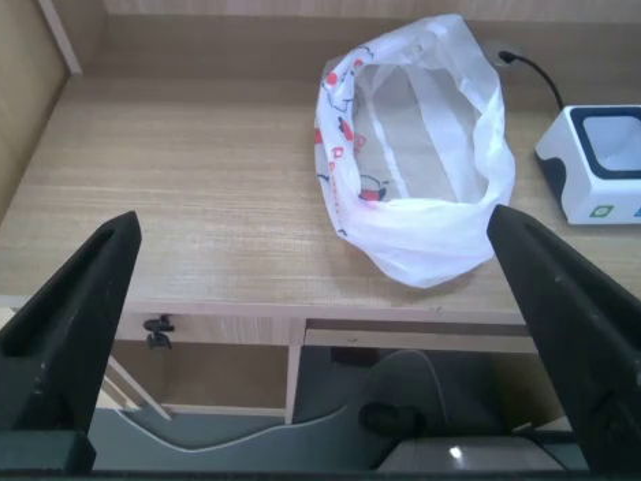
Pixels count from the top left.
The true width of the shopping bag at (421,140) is 21.0 centimetres.
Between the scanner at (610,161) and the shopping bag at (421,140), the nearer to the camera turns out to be the scanner.
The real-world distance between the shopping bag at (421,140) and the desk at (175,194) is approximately 28.9 centimetres.
